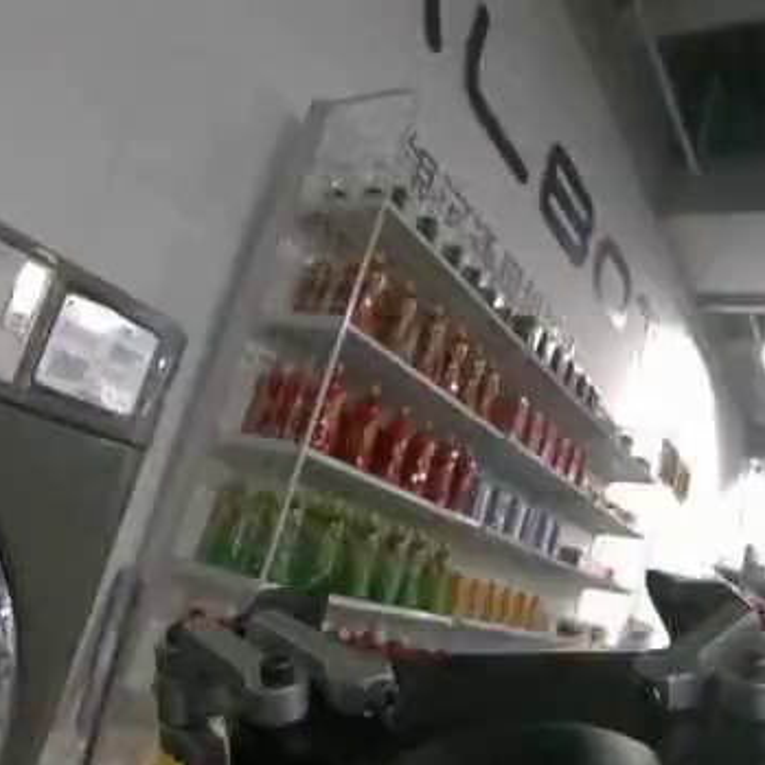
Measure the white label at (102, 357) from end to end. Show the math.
Actual size ≈ 9.8 cm
Opposite edges: (49, 336), (147, 375)
Apparent size = √((147 - 49)² + (375 - 336)²) = 105 px
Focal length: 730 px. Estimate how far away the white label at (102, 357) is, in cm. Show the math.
Distance from the camera = focal length · actual size / apparent size = 730 · 9.8 / 105 = 68.1 cm
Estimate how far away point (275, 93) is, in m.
1.92
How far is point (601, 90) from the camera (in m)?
3.80
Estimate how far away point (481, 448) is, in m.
2.51
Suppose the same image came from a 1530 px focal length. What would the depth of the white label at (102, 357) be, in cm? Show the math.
Distance from the camera = focal length · actual size / apparent size = 1530 · 9.8 / 105 = 142.8 cm
